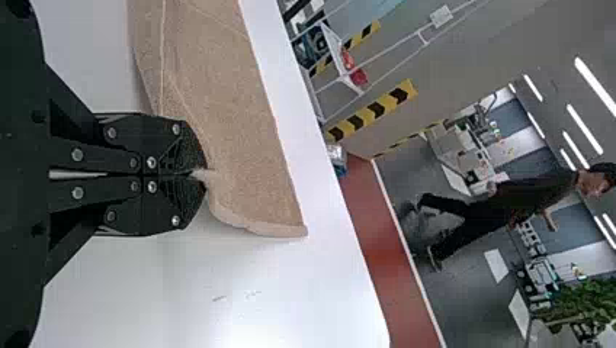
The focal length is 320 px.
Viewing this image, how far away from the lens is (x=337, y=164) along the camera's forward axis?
2.35m

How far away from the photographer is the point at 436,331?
8.997 ft

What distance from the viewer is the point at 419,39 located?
2203 mm

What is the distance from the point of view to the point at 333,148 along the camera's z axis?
93.31 inches

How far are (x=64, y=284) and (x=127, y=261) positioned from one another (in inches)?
1.82

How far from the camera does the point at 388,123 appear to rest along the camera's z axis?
2550 millimetres

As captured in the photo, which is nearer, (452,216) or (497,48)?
(497,48)

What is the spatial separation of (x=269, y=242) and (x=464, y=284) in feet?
14.00

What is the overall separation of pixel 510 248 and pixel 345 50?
29.561 ft

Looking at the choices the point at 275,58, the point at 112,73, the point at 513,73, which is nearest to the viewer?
the point at 112,73

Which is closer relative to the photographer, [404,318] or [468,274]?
[404,318]

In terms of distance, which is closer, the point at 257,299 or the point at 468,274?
the point at 257,299

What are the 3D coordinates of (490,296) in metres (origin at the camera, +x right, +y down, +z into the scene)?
(2.689, 1.881, 4.738)

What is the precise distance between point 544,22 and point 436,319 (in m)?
2.47

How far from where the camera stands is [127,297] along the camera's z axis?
256 millimetres

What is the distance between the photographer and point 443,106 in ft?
8.33

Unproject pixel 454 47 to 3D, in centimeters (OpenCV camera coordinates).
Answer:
(92.0, -82.0, 204.2)

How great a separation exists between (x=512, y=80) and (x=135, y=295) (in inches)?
114.73

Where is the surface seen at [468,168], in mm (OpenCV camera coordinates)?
(3973, -96, 8014)

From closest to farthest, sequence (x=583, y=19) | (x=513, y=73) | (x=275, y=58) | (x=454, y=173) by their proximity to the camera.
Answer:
1. (x=275, y=58)
2. (x=583, y=19)
3. (x=513, y=73)
4. (x=454, y=173)

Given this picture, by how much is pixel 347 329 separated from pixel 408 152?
4.61 metres

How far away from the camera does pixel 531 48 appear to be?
2.13 meters

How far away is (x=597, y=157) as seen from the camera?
674.5cm
